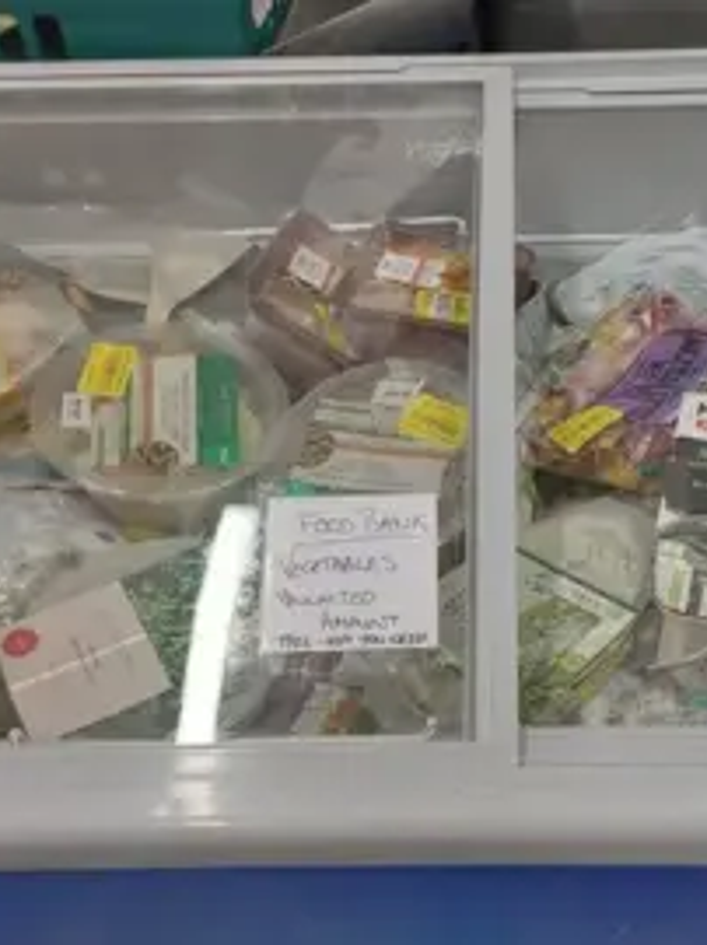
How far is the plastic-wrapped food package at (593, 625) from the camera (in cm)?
116.1
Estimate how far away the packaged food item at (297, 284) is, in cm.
140.6
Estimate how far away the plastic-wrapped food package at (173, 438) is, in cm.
130.1
